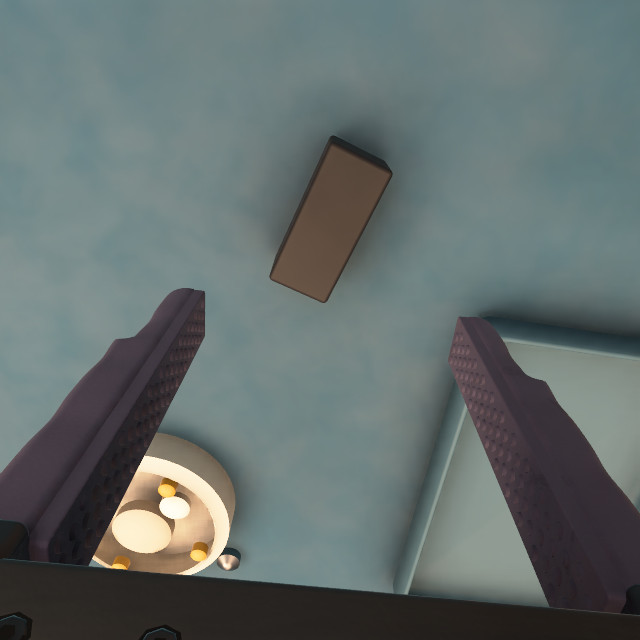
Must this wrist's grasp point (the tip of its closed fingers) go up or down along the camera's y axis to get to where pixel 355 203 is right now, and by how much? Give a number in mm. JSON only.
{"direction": "up", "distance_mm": 53}

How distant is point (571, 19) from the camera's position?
0.222 metres

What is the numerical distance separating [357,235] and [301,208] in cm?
2.8

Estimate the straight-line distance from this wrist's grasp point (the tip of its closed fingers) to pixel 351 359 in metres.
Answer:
0.128

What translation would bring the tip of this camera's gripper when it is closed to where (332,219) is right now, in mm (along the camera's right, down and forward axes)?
(2, -46, 58)

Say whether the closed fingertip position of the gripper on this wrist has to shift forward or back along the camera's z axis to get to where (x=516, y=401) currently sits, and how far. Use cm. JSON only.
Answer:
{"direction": "back", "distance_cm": 4.7}

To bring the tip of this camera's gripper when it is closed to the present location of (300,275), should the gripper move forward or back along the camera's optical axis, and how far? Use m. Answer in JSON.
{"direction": "forward", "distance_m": 0.069}

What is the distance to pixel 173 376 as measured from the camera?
5.29 inches

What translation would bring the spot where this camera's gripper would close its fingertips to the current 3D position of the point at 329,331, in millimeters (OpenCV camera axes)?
(2, 4, 119)

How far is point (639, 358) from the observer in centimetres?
25.6

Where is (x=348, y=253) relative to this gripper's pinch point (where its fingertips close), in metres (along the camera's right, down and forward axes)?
(0.010, -0.032, 0.064)

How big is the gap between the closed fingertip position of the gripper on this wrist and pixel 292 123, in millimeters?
121

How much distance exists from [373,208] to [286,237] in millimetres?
41

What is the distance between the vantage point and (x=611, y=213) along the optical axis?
0.256 meters

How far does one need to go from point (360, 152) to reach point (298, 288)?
0.067 meters

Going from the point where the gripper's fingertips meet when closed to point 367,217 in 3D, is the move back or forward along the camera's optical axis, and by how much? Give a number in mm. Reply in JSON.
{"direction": "forward", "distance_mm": 57}

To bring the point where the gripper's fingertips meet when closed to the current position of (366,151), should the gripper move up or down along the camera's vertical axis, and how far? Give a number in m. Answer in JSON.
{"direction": "up", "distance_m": 0.083}

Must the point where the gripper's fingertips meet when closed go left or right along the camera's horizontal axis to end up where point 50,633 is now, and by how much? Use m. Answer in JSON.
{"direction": "left", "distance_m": 0.030}

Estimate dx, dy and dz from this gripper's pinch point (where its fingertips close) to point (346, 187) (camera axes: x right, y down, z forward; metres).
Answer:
(0.008, -0.059, 0.052)

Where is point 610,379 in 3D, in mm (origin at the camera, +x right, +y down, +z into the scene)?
(166, 34, 293)
